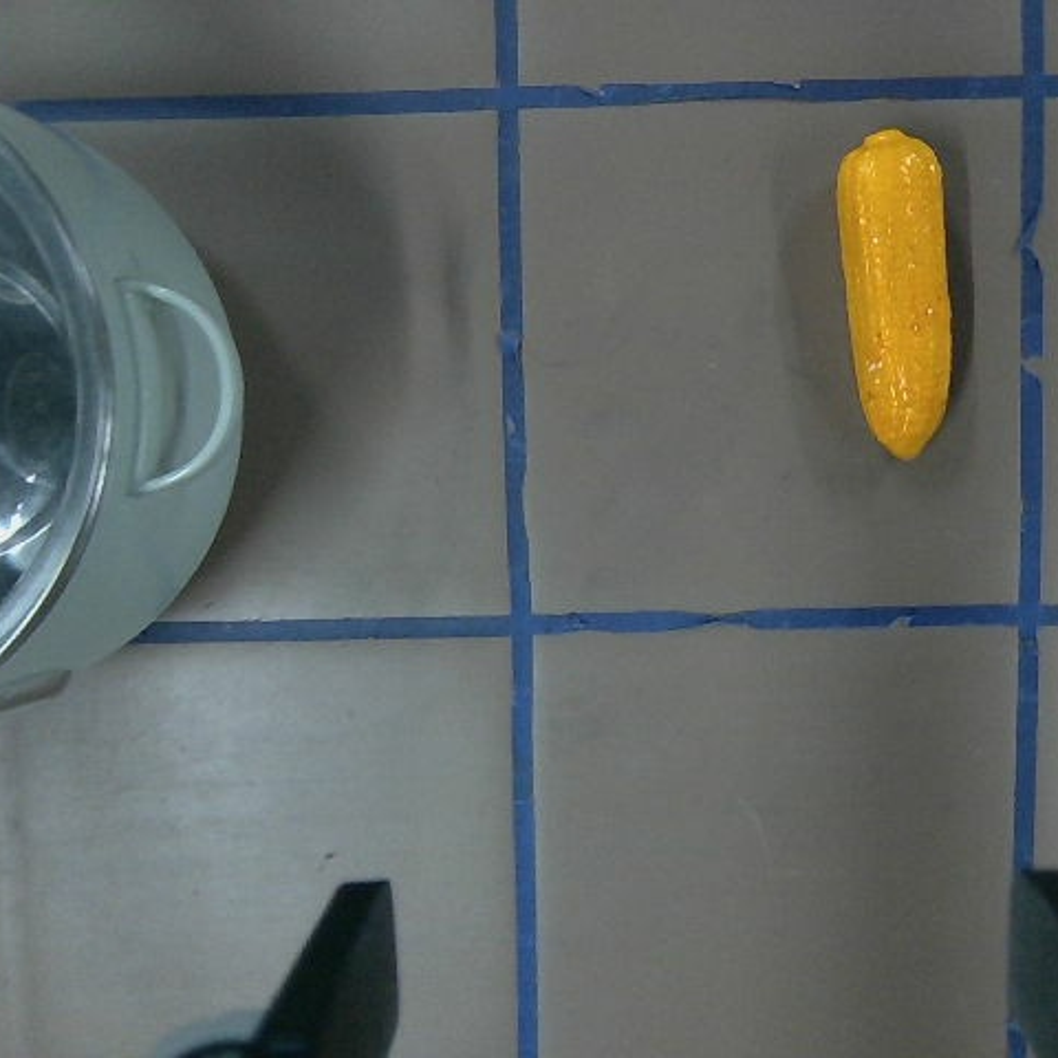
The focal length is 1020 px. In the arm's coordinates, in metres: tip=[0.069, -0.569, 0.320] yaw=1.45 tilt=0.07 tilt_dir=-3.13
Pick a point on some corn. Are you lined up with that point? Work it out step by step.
Corn: pixel (891, 177)
Where the gripper would land: (655, 639)
Offset right in the picture ~ 0.099 m
Offset up in the picture ~ 0.197 m
Picture right, in the arm's axes = (cos(yaw), sin(yaw)) = (cos(1.45), sin(1.45)) = (0.121, 0.993)
Picture up, in the arm's axes = (-sin(yaw), cos(yaw)) = (-0.993, 0.121)
Move = offset right * picture right + offset up * picture up = 0.099 * (0.121, 0.993) + 0.197 * (-0.993, 0.121) = (-0.184, 0.122) m
New position = tip + move = (0.069, -0.569) + (-0.184, 0.122) = (-0.115, -0.447) m
Length of the move = sqrt((-0.184)**2 + 0.122**2) = 0.221 m
Lined up (within 0.02 m)? 0.221 >= 0.02, so no
